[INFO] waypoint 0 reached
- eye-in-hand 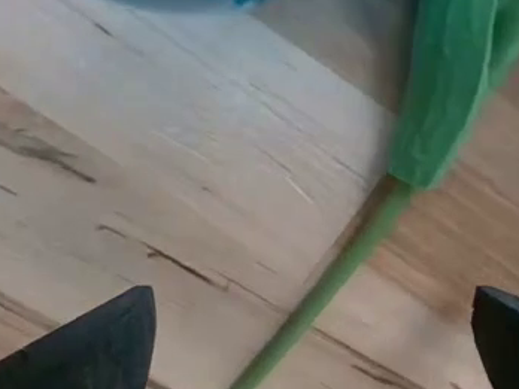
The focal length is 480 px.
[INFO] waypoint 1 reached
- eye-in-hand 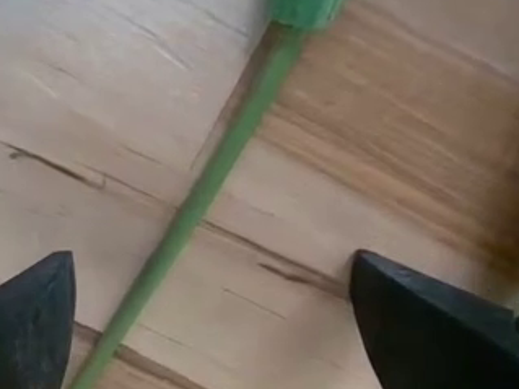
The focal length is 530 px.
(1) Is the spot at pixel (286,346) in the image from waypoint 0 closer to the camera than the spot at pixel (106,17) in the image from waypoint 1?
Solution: nope
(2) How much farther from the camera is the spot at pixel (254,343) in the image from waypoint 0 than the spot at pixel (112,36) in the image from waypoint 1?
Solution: 2.0 cm
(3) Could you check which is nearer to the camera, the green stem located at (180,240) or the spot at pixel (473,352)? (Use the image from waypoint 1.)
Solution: the spot at pixel (473,352)
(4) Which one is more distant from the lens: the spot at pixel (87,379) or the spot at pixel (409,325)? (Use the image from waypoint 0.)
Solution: the spot at pixel (409,325)
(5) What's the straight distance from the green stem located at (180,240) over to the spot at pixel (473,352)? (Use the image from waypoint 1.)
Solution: 5.8 cm
